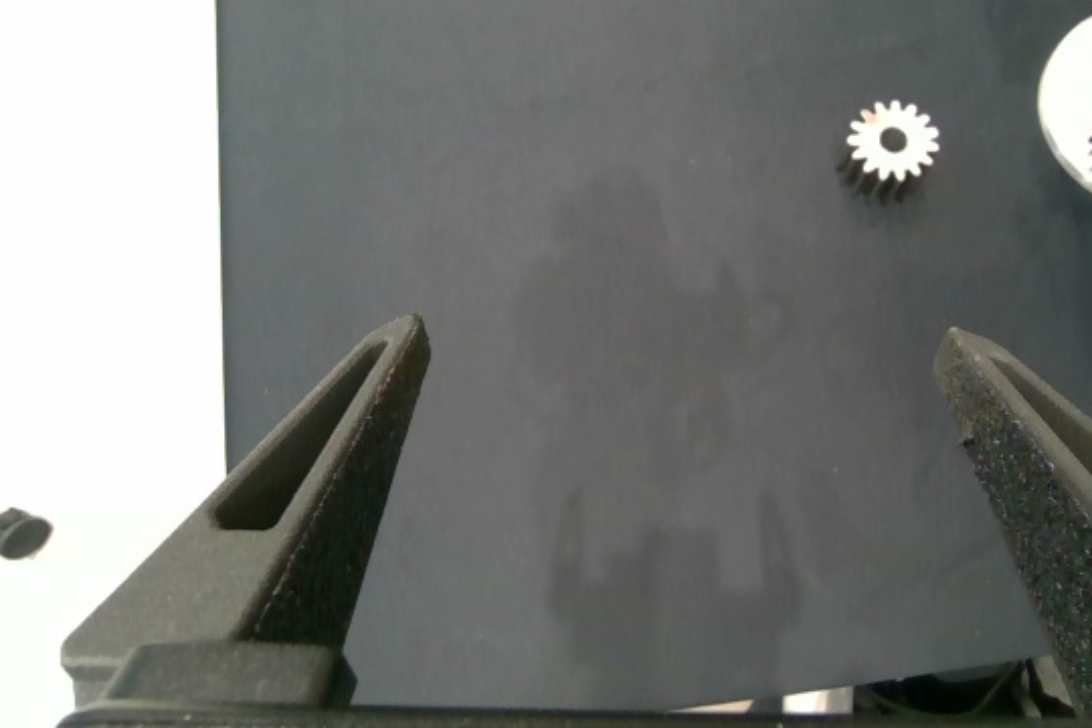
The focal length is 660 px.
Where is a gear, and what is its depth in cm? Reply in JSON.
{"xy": [892, 142], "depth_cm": 38.1}
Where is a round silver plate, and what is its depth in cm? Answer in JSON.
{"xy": [1084, 73], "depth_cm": 39.8}
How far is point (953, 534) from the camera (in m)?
0.356
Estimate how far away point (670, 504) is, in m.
0.369
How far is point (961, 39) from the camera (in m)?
0.417
